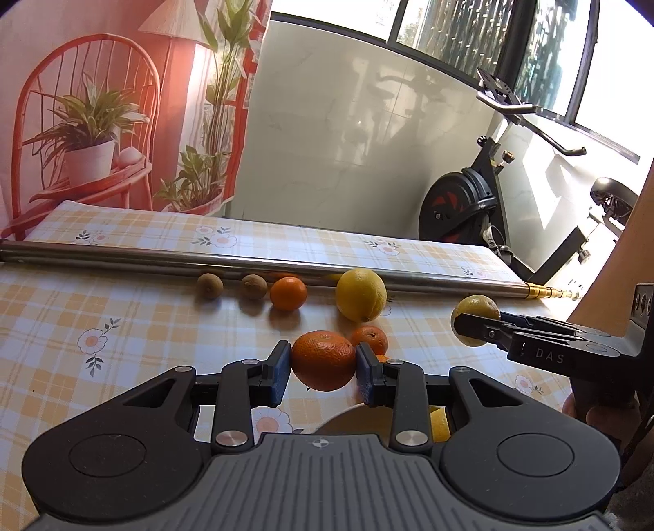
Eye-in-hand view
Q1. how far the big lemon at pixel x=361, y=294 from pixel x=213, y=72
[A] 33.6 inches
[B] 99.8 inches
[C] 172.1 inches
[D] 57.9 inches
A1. [A] 33.6 inches

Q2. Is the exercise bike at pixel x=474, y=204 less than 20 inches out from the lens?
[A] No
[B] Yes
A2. [A] No

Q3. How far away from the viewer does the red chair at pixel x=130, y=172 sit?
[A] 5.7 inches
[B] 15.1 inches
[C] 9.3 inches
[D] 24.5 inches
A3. [D] 24.5 inches

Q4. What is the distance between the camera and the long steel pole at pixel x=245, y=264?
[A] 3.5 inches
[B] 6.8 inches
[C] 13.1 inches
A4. [C] 13.1 inches

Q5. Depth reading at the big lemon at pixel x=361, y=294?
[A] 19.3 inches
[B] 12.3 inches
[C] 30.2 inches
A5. [B] 12.3 inches

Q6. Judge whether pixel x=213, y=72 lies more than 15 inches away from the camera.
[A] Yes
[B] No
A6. [A] Yes

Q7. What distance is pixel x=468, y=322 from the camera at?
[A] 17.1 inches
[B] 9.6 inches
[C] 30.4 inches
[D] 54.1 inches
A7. [B] 9.6 inches

